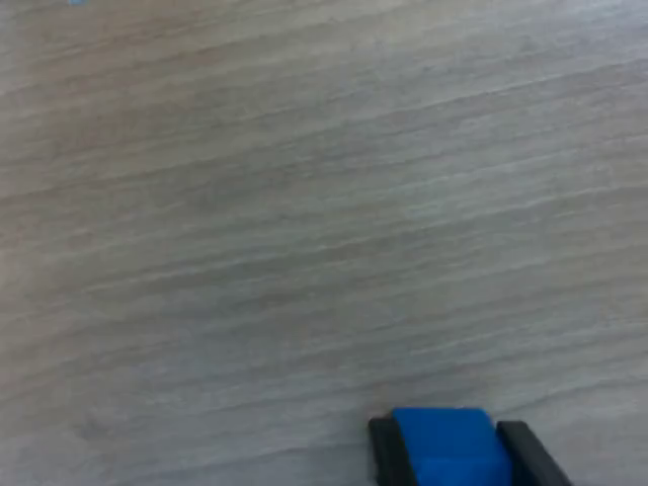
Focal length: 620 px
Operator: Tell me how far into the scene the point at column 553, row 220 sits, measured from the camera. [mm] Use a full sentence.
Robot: The camera is separated from the point at column 553, row 220 by 158 millimeters.
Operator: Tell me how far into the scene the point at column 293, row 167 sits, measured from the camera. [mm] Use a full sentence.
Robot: Seen from the camera, the point at column 293, row 167 lies at a depth of 153 millimeters.
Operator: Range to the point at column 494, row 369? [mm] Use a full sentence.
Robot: From the viewpoint of this photo, the point at column 494, row 369 is 168 millimeters away.
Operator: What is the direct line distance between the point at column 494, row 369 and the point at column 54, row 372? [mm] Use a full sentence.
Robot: The distance separating the point at column 494, row 369 and the point at column 54, row 372 is roughly 117 millimeters.
